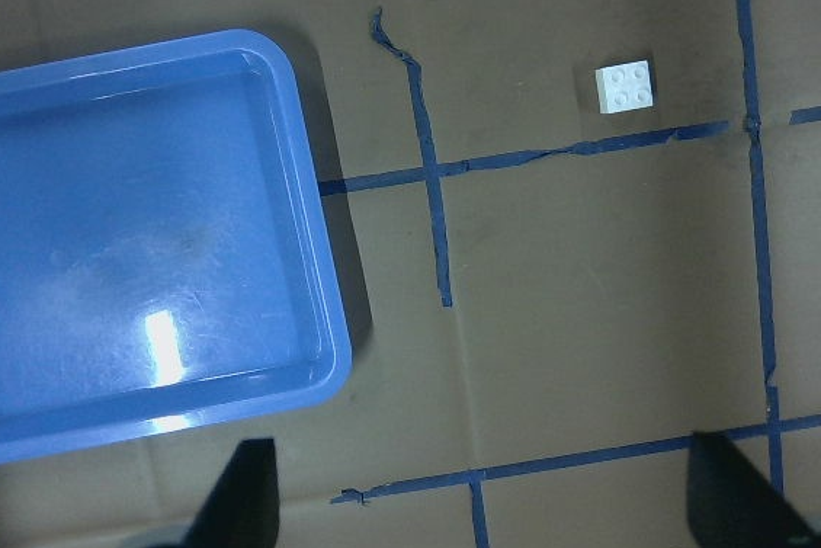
> Estimate depth: the tray located at [336, 339].
47.3 cm
> Tell me how wide the block located at [625, 85] is.
3.9 cm
> distance from the block located at [625, 85] to the tray located at [336, 339]?
26.6 cm
